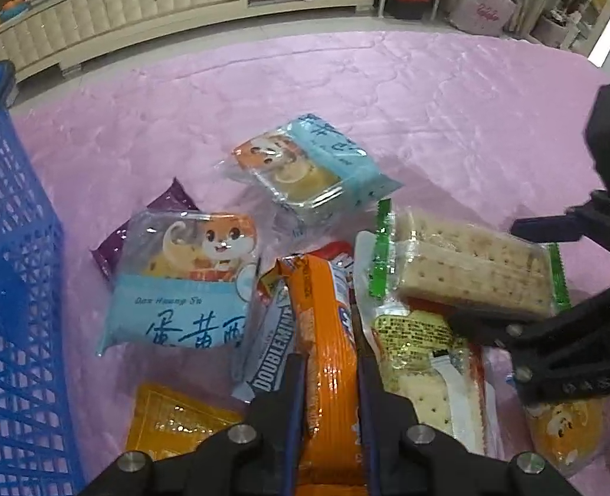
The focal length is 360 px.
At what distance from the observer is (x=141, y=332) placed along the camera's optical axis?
0.480 ft

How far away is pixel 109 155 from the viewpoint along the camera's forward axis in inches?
10.06

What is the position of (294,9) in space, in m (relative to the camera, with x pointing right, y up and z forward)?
(-0.058, 0.988, 1.266)

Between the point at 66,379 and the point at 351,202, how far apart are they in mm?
190

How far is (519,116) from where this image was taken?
0.303m

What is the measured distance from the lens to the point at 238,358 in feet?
0.536

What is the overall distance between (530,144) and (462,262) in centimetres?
18.0

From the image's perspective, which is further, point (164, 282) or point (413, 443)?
point (164, 282)

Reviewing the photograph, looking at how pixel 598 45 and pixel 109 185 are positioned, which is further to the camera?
pixel 598 45

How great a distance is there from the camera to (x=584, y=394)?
4.08 inches

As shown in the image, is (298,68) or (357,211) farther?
(298,68)

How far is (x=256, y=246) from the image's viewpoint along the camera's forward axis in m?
0.167

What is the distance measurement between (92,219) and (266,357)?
163mm

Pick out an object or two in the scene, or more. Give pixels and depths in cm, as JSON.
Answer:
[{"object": "light-blue squirrel packet", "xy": [185, 287], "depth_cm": 15.6}, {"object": "orange snack packet", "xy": [327, 346], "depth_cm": 11.5}, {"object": "blue-topped wrapper", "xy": [568, 426], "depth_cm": 13.2}, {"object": "purple Doublemint pack", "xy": [268, 352], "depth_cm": 15.5}, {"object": "yellow packet", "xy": [173, 420], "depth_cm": 15.2}, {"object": "dark purple wrapper", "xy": [174, 196], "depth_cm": 22.4}]

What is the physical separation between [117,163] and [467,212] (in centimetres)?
26.1

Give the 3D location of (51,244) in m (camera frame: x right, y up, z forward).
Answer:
(-0.159, 0.005, 0.187)

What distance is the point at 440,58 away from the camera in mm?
351

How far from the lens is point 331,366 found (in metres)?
0.109
